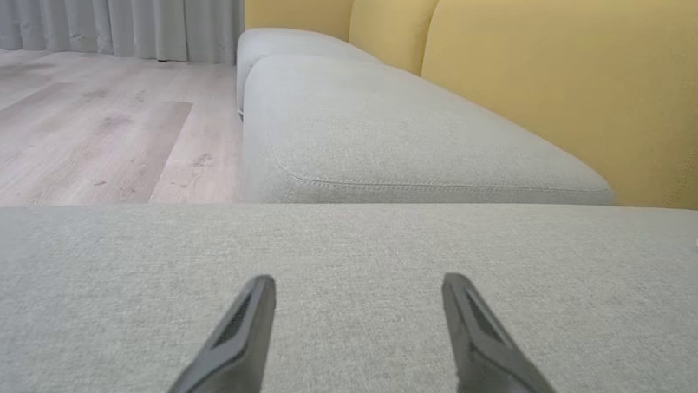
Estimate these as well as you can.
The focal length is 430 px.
1. dist the spot at <412, 207> to the pale wood floor at <19, 122>? Use a full sentence.
In the real scene, the spot at <412, 207> and the pale wood floor at <19, 122> are separated by 183.0cm, point to point.
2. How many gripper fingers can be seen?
Two gripper fingers can be seen.
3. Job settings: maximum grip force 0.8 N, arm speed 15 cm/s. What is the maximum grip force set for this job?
The maximum grip force is 0.8 N.
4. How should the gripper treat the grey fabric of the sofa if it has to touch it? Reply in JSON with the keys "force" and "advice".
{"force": "light", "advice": "Press gently with the fingertips and avoid pinching or dragging so the fabric and stitching don't snag."}
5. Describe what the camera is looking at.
The gripper's two fingers are over a grey fabric surface, with a grey-seated sofa with a yellow back, a pale wood floor and grey curtains beyond.
